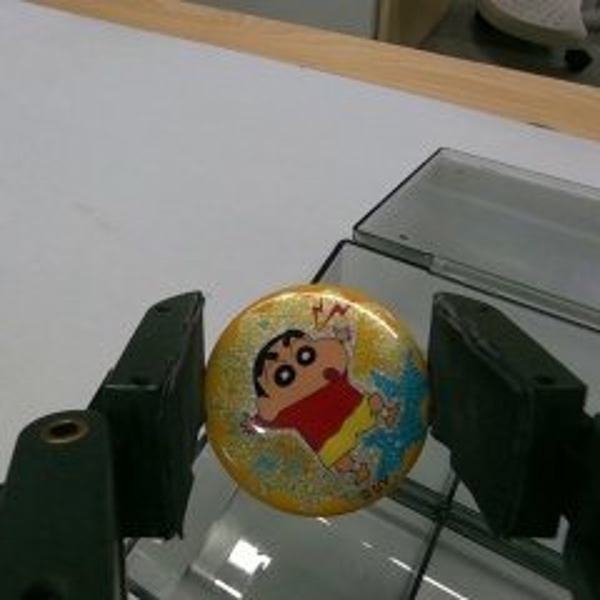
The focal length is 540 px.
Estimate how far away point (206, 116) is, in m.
0.317
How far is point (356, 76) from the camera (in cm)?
37.8
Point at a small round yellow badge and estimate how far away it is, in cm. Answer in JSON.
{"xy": [316, 398], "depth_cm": 9.0}
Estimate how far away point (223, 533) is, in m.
0.164
